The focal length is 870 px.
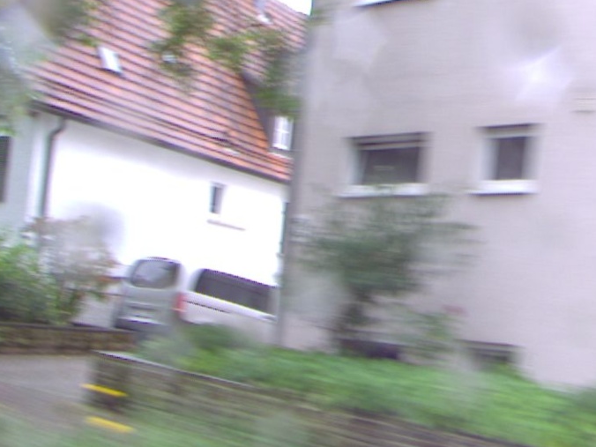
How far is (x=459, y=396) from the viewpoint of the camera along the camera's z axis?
23.7 feet

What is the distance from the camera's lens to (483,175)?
11.2m

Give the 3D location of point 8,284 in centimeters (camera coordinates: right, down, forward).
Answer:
(-442, 99, 1516)

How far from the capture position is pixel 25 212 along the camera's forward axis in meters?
19.1

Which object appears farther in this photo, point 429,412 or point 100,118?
point 100,118

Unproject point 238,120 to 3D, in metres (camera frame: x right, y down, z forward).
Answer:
(-1.40, -2.53, 24.11)

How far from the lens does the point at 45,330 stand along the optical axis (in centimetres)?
1490

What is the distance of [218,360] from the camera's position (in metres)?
9.51

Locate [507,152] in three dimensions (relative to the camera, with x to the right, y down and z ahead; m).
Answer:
(2.69, -0.90, 11.12)

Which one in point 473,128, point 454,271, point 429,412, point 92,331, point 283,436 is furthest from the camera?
point 92,331

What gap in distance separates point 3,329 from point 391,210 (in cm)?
702

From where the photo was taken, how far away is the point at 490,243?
10.9 m

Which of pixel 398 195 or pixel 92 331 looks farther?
pixel 92 331

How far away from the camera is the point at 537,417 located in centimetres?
679

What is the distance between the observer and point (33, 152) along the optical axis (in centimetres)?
1922

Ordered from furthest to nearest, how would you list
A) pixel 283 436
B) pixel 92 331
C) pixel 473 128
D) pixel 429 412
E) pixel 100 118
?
pixel 100 118 > pixel 92 331 > pixel 473 128 > pixel 283 436 > pixel 429 412

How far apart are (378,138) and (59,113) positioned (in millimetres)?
8674

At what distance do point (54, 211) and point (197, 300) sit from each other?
13.7 ft

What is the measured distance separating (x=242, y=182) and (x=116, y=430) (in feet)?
47.4

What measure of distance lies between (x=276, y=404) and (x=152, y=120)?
1388cm

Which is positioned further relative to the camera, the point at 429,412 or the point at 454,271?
the point at 454,271

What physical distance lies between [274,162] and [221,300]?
7307mm

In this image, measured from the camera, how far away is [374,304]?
9.92 metres
